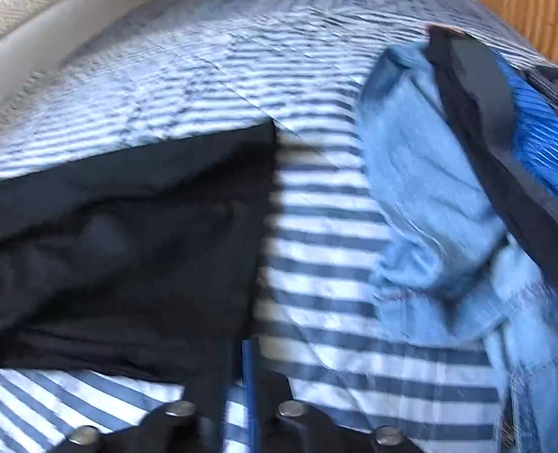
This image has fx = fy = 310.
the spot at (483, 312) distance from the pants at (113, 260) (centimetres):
24.9
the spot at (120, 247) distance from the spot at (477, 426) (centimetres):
26.9
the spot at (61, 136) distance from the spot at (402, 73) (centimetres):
44.8
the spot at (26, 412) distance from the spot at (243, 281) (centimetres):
20.1
